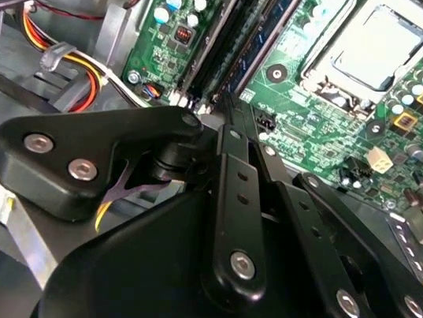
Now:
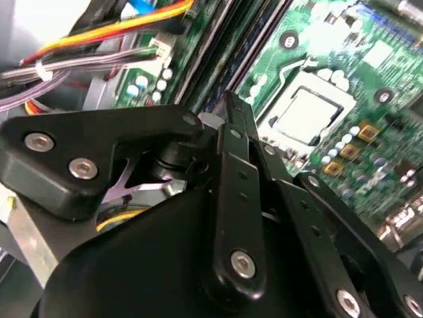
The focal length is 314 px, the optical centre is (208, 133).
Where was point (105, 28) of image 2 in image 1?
out of view
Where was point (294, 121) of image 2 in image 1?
[363, 56]
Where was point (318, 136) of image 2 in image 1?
[392, 76]
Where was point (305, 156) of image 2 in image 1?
[370, 106]
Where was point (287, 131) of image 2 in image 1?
[352, 72]
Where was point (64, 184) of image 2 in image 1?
on the gripper
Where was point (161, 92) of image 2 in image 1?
[199, 15]
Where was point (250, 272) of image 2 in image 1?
on the gripper
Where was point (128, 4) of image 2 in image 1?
out of view
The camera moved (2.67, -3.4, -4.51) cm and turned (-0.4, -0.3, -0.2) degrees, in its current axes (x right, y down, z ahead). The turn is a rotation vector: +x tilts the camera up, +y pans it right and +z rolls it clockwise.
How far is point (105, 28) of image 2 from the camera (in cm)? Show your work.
Match in image 1: out of view, so can't triangulate
Depth ≈ 14.0 cm
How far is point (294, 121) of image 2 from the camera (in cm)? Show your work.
Match in image 1: (363, 56)
Lens distortion: small
Without the rotation = (363, 56) rotated by (0.4, 0.3, 0.2) degrees = (366, 54)
Shift in x = 366 − 294 = 72 px
Pixels from centre = 366 − 208 = 158 px
Depth = (focal length × move right − pixels from centre × move ahead) ÷ shift = (314 × 2.67 − 158 × (-4.51)) ÷ 72 = (838.38 − (-712.58)) ÷ 72 = 1550.96 ÷ 72 = 21.5 cm
